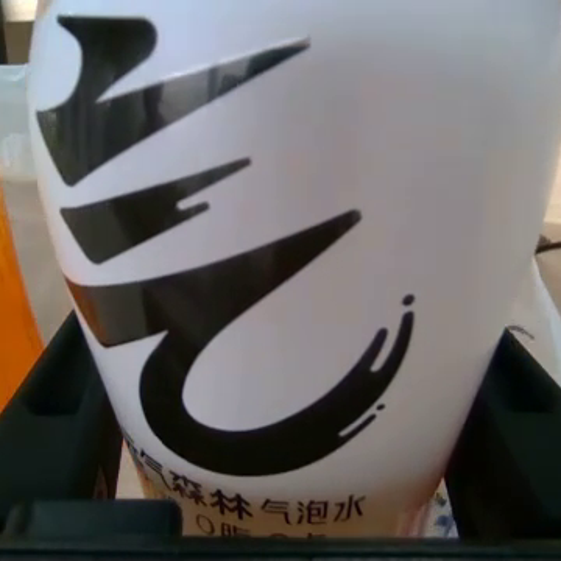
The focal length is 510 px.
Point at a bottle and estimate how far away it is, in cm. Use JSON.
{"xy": [296, 147], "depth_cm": 5.0}
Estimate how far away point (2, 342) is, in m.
0.134
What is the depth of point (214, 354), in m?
0.063
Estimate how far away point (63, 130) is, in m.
0.057
